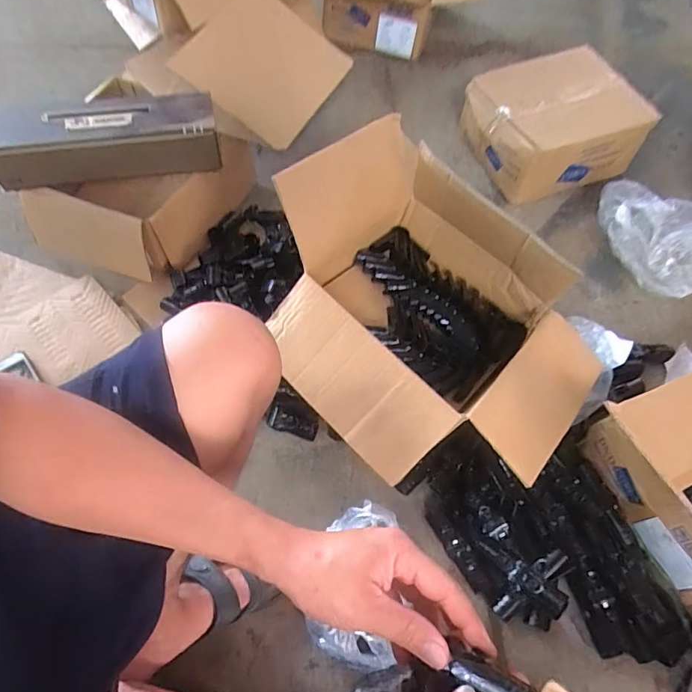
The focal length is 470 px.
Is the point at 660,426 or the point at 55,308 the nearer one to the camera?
the point at 660,426

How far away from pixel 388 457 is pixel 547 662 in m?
0.371

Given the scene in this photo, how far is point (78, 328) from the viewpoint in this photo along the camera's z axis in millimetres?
877

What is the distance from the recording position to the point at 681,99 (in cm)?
145.2

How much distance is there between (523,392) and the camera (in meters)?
0.707

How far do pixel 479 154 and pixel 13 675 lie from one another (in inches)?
50.56

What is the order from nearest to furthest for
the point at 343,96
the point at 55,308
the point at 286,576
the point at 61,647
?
1. the point at 286,576
2. the point at 61,647
3. the point at 55,308
4. the point at 343,96

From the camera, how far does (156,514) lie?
339 millimetres

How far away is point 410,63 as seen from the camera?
1.366 meters

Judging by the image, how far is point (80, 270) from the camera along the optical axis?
3.149 feet

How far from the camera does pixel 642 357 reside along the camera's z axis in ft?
3.054

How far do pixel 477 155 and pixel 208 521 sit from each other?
1154 millimetres

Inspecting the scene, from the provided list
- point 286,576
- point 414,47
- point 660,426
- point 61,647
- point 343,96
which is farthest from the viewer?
point 414,47

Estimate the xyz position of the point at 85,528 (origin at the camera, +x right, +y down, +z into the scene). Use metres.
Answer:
(-0.203, 0.142, 0.355)

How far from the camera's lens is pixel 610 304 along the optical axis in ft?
3.308

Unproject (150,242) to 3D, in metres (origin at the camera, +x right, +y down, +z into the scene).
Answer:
(-0.373, -0.196, 0.906)

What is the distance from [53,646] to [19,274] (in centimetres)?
82.5

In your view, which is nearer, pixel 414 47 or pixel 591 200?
pixel 591 200

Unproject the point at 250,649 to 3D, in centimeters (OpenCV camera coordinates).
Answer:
(-13.4, 42.9, 64.0)

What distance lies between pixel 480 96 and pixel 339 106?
347mm

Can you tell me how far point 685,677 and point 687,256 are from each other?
73.1cm

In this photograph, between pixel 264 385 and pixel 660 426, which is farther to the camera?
pixel 660 426

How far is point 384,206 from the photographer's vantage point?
796 millimetres
